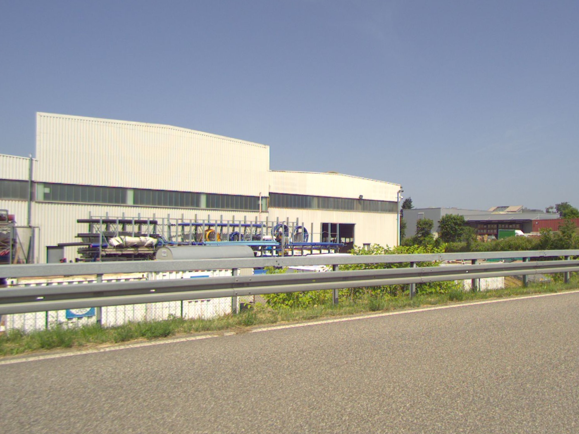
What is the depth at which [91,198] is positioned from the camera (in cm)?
3402

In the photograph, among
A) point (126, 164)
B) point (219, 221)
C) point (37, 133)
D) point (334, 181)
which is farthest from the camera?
point (334, 181)

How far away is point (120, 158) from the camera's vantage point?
35.3m

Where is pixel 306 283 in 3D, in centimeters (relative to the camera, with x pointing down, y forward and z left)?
(109, 691, -29)

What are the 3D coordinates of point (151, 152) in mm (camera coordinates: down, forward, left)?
(-5439, 36626, 12109)

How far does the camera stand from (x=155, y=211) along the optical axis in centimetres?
3669

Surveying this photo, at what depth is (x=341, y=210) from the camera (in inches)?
1889

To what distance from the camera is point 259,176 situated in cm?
4223

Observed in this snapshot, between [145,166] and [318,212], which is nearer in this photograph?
[145,166]

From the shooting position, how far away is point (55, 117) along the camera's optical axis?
32.9 metres

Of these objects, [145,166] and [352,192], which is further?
[352,192]

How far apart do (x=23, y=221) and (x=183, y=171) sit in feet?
42.2

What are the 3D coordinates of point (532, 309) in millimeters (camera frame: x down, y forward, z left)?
(1568, 6925, -4265)

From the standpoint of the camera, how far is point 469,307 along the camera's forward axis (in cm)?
702

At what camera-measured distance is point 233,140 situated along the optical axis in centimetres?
4084

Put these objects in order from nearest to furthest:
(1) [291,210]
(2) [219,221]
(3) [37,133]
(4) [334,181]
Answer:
(3) [37,133], (2) [219,221], (1) [291,210], (4) [334,181]

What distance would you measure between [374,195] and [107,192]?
3048cm

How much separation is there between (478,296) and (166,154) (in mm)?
33422

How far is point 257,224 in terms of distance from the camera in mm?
41857

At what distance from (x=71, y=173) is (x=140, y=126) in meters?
6.73

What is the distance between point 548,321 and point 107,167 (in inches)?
1372

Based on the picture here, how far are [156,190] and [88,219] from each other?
619 centimetres

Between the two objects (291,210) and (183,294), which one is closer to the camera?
(183,294)
